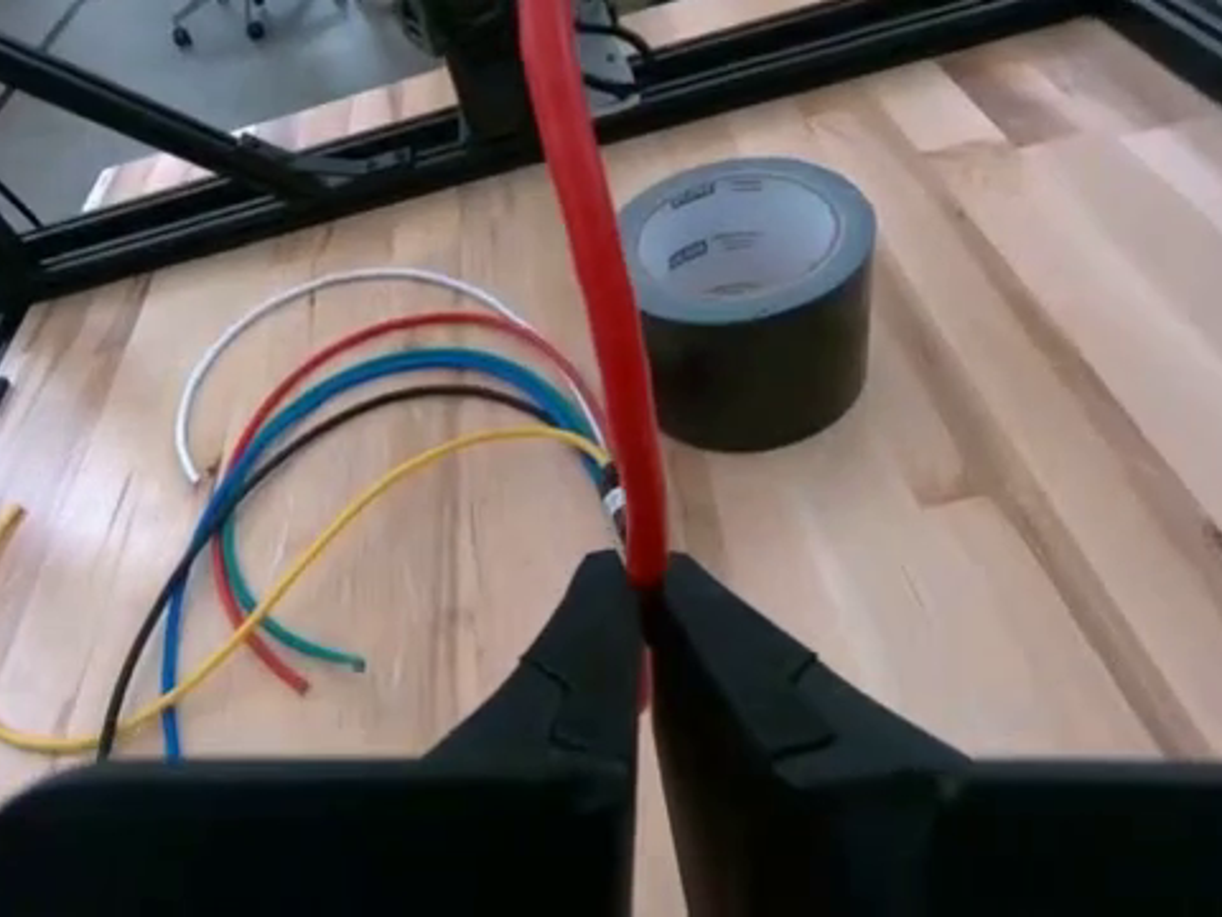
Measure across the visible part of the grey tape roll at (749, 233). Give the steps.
Physical size ≈ 12.2 cm
Opposite edges: (734, 162), (792, 441)
Size in pixels = √((792 - 734)² + (441 - 162)²) = 285 px
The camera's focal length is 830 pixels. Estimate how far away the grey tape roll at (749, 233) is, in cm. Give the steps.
Distance from the camera = focal length · physical size / size in pixels = 830 · 12.2 / 285 = 35.5 cm
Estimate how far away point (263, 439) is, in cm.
41.4
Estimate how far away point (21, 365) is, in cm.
52.7
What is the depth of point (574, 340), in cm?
41.6
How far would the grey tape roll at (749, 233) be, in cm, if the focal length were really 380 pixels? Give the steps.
Distance from the camera = focal length · physical size / size in pixels = 380 · 12.2 / 285 = 16.3 cm
